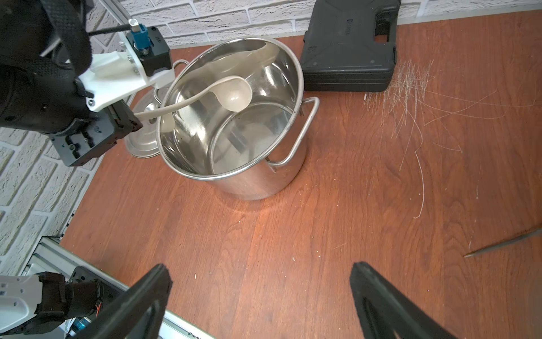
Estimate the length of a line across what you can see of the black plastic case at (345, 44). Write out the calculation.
Real size ≈ 18.5 cm
Endpoints: (304, 44), (396, 46)
Size in pixels = √((396 - 304)² + (46 - 44)²) = 92 px
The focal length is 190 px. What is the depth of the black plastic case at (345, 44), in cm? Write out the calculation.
Depth = focal length × real size / size in pixels = 190 × 18.5 / 92 = 38.2 cm
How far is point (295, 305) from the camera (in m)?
0.322
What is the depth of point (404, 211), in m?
0.324
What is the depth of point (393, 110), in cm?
39.0
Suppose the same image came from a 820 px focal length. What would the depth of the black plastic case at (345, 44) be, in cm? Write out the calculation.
Depth = focal length × real size / size in pixels = 820 × 18.5 / 92 = 164.9 cm
